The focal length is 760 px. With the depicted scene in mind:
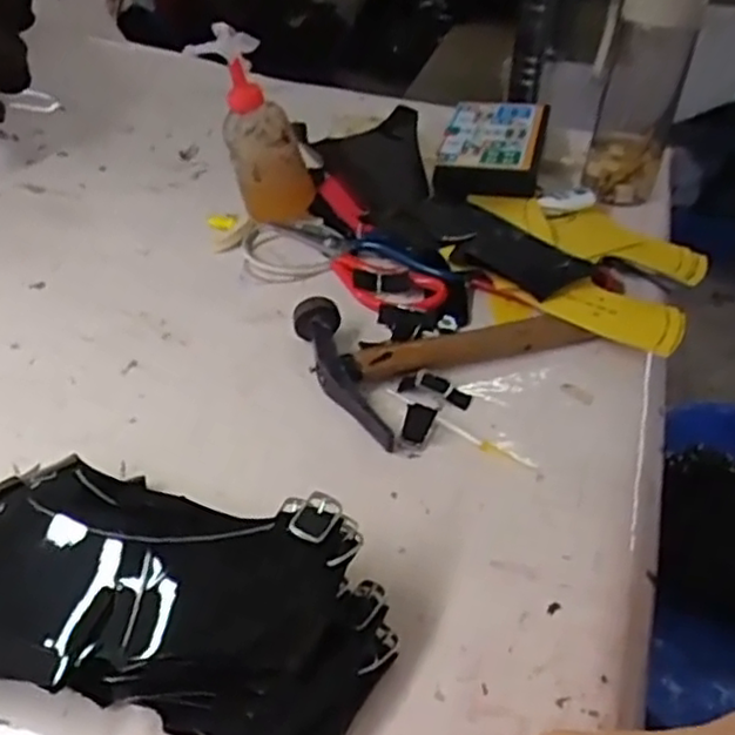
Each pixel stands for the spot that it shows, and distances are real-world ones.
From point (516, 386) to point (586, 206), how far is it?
0.820 feet

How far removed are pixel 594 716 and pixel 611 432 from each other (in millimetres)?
200

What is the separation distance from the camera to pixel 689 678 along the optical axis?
1062 millimetres

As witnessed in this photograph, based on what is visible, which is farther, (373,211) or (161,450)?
(373,211)

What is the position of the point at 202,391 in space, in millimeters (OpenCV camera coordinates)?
(-114, 17, 528)

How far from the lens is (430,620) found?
1.332 ft

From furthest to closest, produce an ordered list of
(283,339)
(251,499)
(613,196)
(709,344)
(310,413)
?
(709,344)
(613,196)
(283,339)
(310,413)
(251,499)

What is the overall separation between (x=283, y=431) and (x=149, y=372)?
0.114 meters

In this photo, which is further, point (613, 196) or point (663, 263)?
point (613, 196)

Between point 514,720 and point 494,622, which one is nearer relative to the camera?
point 514,720

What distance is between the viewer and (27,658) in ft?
1.136

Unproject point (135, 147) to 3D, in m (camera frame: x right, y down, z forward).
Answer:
(-0.240, -0.228, 0.790)

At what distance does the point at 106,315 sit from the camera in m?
0.591

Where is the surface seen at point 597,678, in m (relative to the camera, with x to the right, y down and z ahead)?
(0.114, 0.154, 0.380)

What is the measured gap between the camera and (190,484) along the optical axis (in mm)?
466

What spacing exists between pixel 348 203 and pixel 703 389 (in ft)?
3.442

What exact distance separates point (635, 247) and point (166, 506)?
45.3 centimetres

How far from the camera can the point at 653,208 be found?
721 millimetres

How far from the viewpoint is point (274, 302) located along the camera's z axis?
0.608m

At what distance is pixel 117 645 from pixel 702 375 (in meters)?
1.354

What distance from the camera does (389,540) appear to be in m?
0.439

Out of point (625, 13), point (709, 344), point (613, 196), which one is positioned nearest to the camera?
point (625, 13)

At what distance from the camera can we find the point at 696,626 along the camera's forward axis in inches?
42.61
